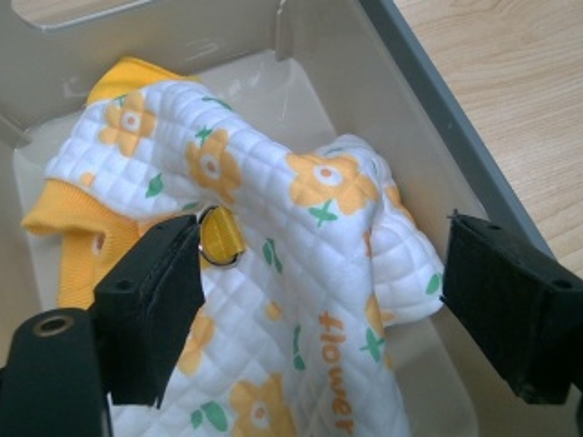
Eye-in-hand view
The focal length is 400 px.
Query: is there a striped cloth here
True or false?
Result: False.
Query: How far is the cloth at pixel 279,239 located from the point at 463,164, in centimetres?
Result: Approx. 6.7 centimetres.
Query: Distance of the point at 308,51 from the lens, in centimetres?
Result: Approx. 22.1 centimetres.
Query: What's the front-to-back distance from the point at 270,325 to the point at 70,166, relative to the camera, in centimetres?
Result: Approx. 3.4 centimetres.
